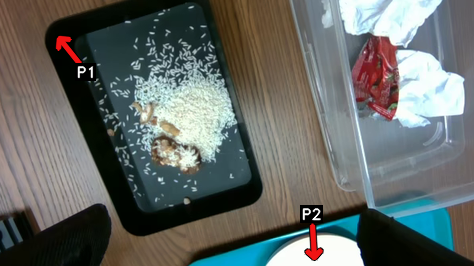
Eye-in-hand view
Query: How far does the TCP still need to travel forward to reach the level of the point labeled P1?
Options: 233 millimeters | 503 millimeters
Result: 233 millimeters
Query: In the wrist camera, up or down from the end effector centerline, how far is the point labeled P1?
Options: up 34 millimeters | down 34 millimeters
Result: up 34 millimeters
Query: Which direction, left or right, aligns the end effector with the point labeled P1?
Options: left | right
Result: left
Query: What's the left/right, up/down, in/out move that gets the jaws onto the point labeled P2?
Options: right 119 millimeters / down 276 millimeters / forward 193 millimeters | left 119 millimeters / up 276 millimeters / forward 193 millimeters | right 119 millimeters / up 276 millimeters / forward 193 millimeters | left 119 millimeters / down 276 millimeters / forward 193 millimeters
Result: right 119 millimeters / down 276 millimeters / forward 193 millimeters
